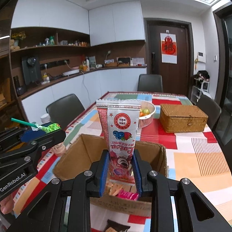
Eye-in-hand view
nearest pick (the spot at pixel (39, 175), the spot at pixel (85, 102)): The spot at pixel (39, 175).
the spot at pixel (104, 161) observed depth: 0.3 ft.
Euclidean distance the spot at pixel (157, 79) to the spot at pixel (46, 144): 5.6 ft.
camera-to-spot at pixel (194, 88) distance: 5.7 ft.
